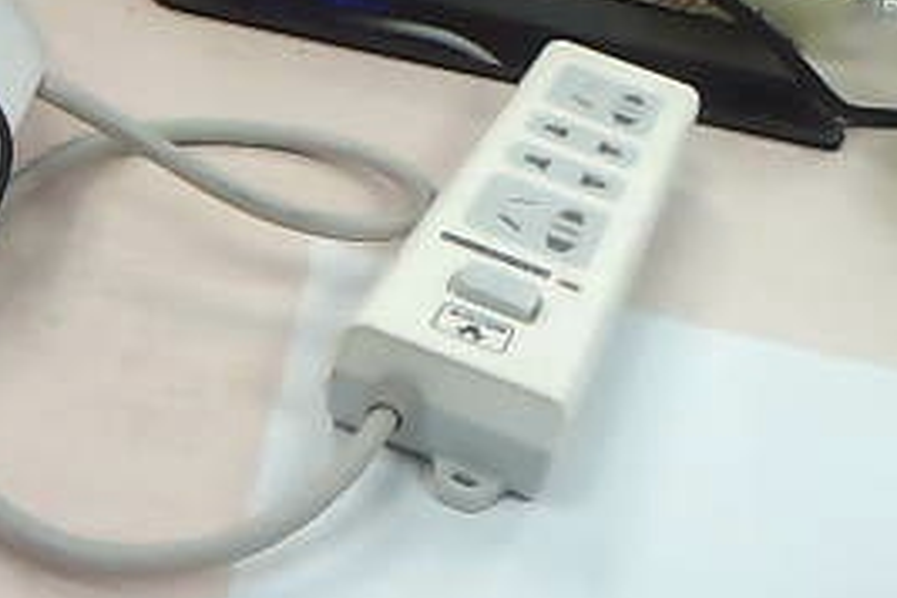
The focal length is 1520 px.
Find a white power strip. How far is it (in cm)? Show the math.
Position in the image: (522, 260)
Edge pixels: (423, 216), (620, 302)
Size in pixels = √((620 - 423)² + (302 - 216)²) = 215 px
Actual size ≈ 5.5 cm
Depth = focal length × actual size / size in pixels = 1520 × 5.5 / 215 = 38.9 cm
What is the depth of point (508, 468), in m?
0.353
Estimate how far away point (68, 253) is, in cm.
39.3
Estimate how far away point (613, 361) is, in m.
0.421
